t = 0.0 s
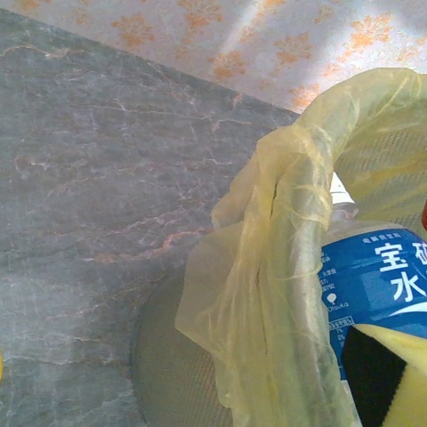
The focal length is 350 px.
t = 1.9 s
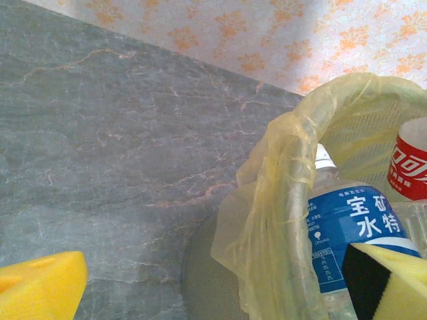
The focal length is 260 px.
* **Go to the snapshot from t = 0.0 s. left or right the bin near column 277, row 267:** right
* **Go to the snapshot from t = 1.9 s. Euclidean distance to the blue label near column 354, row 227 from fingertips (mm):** 82
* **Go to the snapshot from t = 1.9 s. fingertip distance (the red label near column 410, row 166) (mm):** 183
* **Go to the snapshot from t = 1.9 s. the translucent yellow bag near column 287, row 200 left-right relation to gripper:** right
